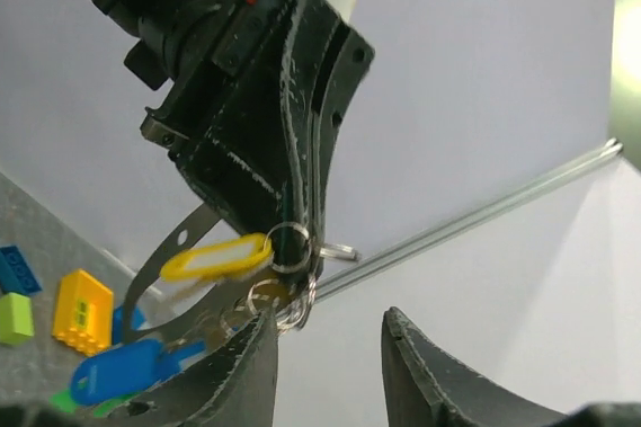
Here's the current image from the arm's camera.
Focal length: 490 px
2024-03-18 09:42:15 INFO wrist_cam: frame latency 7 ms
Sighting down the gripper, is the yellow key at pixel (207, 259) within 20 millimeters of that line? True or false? false
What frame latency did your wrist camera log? The logged frame latency was 7 ms.
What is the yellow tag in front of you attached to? A metal ring
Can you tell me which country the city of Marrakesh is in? Marrakesh is in Morocco.
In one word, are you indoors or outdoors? Indoors
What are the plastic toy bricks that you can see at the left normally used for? They are normally used for building things in play.
